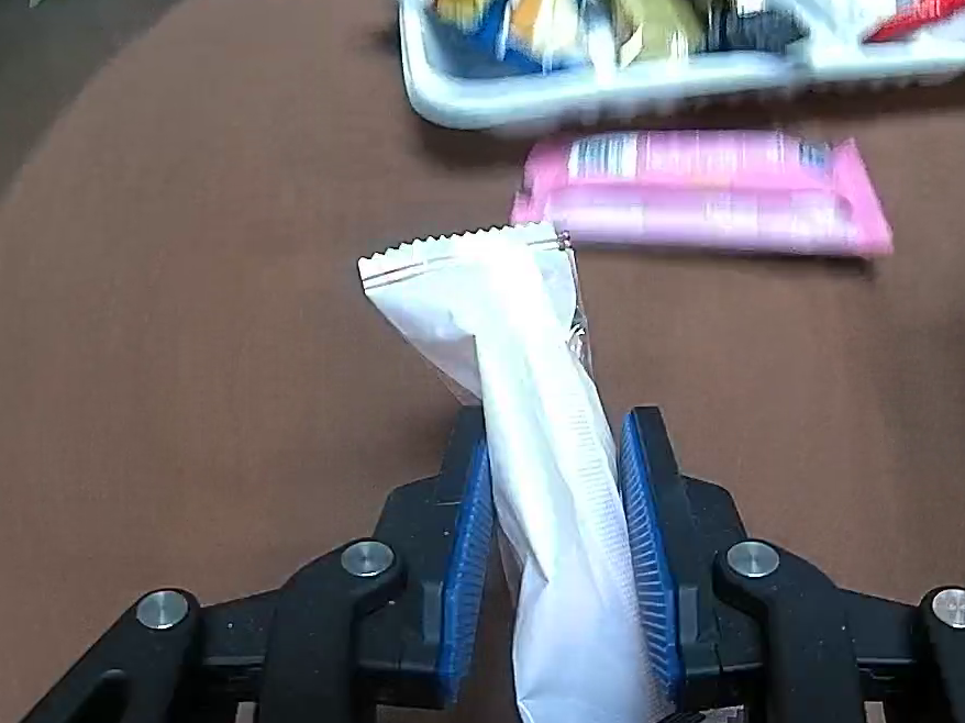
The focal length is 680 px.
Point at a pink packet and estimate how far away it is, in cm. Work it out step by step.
Position in the image: (706, 197)
Edge pixels: (523, 179), (878, 199)
Apparent size = sqrt((878 - 523)**2 + (199 - 179)**2) = 356 px
Real size ~ 13.0 cm
Distance from the camera = focal length * real size / apparent size = 680 * 13.0 / 356 = 24.8 cm
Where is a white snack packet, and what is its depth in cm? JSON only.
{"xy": [533, 420], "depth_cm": 11.9}
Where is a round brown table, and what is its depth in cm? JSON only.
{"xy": [193, 345], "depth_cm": 21.0}
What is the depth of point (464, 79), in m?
0.264
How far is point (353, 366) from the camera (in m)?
0.206
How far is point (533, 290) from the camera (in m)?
0.134
